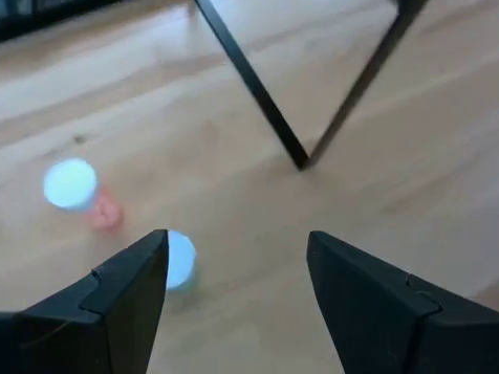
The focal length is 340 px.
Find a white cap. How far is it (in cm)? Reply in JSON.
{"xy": [70, 179], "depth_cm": 16.8}
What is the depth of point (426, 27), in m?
0.28
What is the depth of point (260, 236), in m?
0.22
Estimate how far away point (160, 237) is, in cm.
9.7
